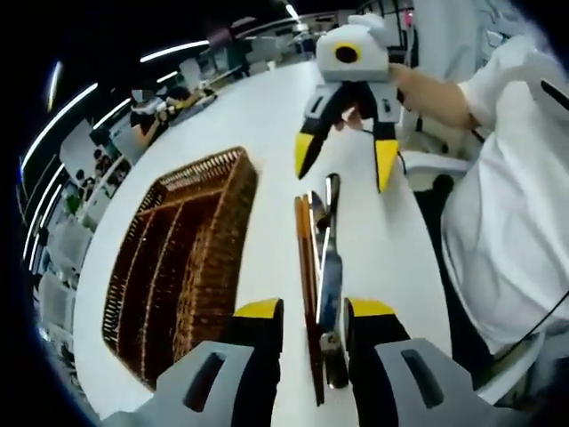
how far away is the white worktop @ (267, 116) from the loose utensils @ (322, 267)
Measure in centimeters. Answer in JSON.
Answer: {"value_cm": 44.0}
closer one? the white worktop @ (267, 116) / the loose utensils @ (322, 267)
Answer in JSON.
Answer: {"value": "loose utensils"}
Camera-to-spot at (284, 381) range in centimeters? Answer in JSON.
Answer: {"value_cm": 12.1}
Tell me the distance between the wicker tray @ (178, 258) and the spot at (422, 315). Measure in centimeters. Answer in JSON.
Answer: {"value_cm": 28.3}
